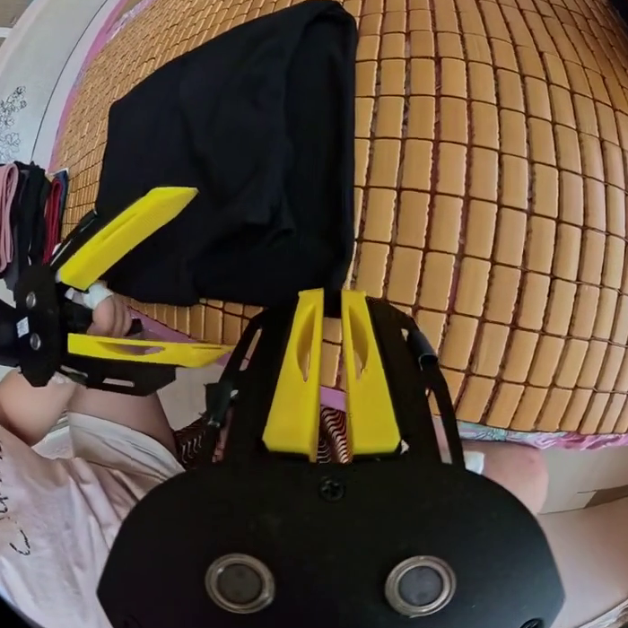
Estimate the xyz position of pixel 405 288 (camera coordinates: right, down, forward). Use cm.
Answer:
(5.8, -1.6, 15.2)

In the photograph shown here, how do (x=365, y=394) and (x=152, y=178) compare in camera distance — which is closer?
(x=365, y=394)

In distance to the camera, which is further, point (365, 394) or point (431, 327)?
point (431, 327)

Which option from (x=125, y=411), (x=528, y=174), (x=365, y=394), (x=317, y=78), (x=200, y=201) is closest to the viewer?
(x=365, y=394)

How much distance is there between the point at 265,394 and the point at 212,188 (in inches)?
8.14

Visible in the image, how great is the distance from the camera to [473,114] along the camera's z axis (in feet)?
0.359

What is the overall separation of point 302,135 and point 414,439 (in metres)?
0.201

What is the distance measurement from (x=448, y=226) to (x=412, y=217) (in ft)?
0.077

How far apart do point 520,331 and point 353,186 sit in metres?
0.147

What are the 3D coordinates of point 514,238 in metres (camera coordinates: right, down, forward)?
(0.123, -0.044, 0.119)

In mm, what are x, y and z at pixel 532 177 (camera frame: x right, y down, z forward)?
(138, -84, 105)

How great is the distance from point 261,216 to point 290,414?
0.155 metres

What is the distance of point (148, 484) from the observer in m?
0.262

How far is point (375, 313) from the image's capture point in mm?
99

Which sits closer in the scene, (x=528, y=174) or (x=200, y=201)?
(x=528, y=174)

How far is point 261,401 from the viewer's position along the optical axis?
0.234 ft

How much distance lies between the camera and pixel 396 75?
0.122 meters

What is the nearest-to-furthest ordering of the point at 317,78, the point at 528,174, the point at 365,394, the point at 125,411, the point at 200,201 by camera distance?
the point at 365,394, the point at 528,174, the point at 317,78, the point at 200,201, the point at 125,411

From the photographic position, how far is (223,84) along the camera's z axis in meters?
0.179

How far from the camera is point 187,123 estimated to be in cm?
20.4

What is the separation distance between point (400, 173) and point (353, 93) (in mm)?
75

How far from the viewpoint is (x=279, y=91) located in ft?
0.525

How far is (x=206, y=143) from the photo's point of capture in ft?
0.651
